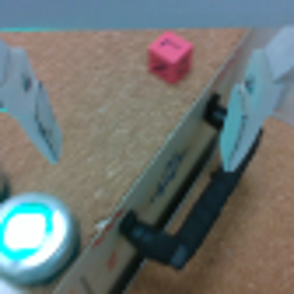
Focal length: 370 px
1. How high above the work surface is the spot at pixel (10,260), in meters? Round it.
approximately 0.04 meters
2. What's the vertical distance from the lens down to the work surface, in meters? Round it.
approximately 0.31 meters
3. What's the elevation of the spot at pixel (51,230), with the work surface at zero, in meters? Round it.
approximately 0.04 meters
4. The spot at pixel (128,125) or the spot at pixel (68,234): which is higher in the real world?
the spot at pixel (68,234)
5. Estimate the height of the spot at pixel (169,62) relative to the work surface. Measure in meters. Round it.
approximately 0.03 meters
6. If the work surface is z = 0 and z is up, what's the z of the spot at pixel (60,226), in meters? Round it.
approximately 0.04 meters
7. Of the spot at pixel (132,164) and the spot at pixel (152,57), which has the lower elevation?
the spot at pixel (132,164)
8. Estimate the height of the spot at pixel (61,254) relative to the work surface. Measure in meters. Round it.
approximately 0.03 meters
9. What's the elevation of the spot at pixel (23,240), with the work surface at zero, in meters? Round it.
approximately 0.04 meters
